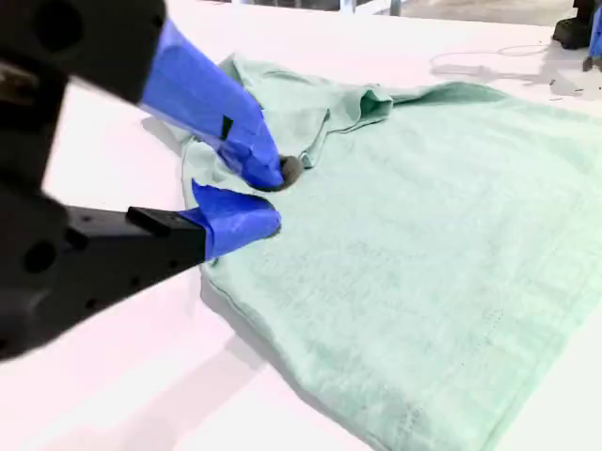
For point <350, 196> and point <474, 252>, which is farther from the camera?
Point <350, 196> is further away.
Tell me the distance from the viewpoint to point <491, 281>.
I'd estimate 102 millimetres.
Report the depth value at point <153, 345>.
The depth is 93 millimetres.
i need the depth for point <237, 334>
94 millimetres, roughly.
Give an estimate of the distance between point <474, 252> and point <153, 345>.
Somewhere around 84 millimetres.
I want to know how far point <441, 85> is from the camera.
Approximately 181 millimetres.
How much is the distance from point <237, 334> to point <491, 281>?
It comes to 64 millimetres.
Estimate the distance between the camera and point <45, 400>.
About 83 millimetres from the camera.
